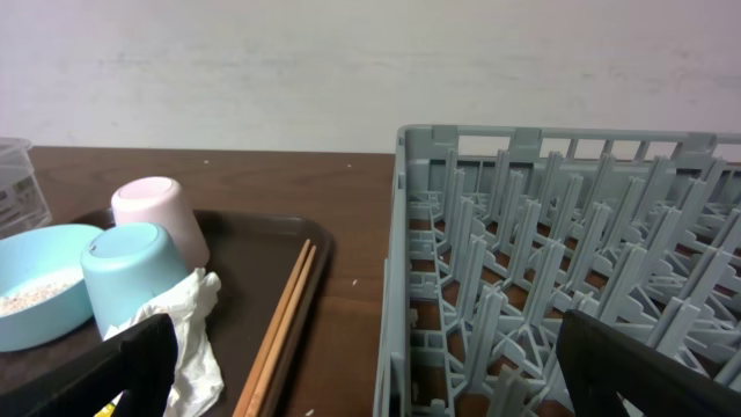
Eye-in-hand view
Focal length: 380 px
The brown tray at column 256, row 242 is out of line with the gripper, and to fix that it must be moved in the image to the right.
The correct sideways move for the gripper to line up with the rice at column 37, row 290 is to the left.
